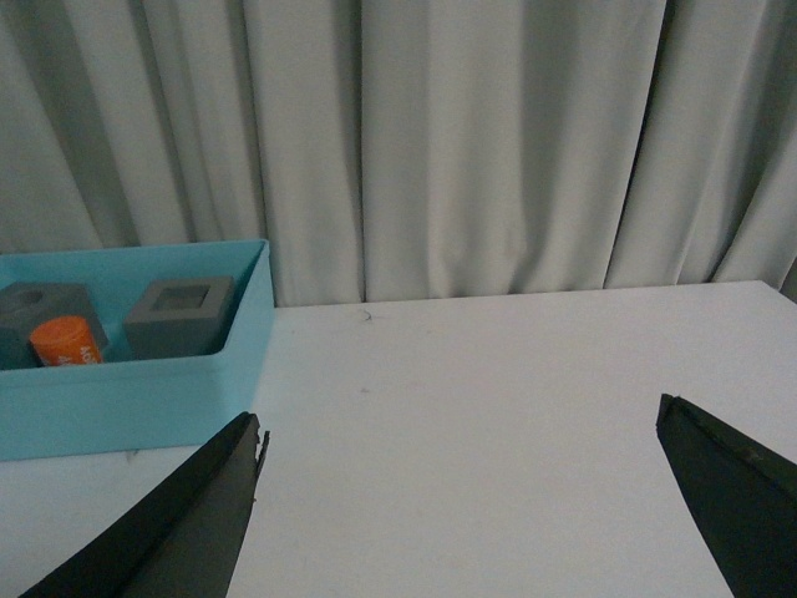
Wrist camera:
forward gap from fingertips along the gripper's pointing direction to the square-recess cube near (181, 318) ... 32.7 centimetres
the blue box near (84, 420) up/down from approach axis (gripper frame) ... 22.4 centimetres down
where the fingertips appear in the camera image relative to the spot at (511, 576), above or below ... above
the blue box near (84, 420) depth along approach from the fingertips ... 23.5 centimetres
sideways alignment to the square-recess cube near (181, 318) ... 21.8 centimetres left
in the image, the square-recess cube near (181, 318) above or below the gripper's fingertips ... above
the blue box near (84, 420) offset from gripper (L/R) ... 27.7 centimetres left
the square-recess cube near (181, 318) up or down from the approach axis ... down
